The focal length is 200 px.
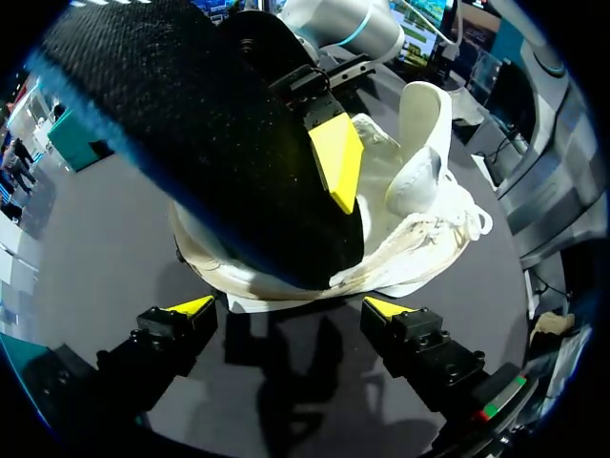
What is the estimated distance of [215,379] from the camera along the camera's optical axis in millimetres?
132

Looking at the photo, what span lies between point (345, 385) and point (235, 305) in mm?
124

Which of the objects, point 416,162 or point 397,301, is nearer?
point 416,162

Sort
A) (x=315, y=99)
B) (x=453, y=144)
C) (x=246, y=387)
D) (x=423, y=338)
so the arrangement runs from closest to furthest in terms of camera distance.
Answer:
(x=423, y=338) < (x=315, y=99) < (x=246, y=387) < (x=453, y=144)

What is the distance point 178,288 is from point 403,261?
7.80 inches

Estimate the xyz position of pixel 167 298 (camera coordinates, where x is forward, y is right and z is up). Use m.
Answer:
(0.161, -0.130, -0.069)

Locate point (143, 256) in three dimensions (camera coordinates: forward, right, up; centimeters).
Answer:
(17.7, -17.5, -3.1)

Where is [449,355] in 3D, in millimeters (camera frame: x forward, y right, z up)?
(47, 55, -46)

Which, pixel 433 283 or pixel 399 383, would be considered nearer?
pixel 399 383

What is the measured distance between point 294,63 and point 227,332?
0.223 m

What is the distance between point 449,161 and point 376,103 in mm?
186

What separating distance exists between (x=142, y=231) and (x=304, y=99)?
225mm

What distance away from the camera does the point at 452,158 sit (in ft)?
0.915

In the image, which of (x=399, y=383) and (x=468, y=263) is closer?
(x=399, y=383)

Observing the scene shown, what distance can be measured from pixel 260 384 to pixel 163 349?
4.99 inches

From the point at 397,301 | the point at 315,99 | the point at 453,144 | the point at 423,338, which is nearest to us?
the point at 423,338

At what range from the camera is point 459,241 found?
0.147 meters

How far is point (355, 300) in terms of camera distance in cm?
17.3

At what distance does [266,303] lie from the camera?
0.533ft

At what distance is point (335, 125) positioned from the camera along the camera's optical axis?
0.080m

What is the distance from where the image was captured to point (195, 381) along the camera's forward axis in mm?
128

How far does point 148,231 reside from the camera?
190 millimetres

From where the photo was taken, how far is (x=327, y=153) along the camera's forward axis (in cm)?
7.8
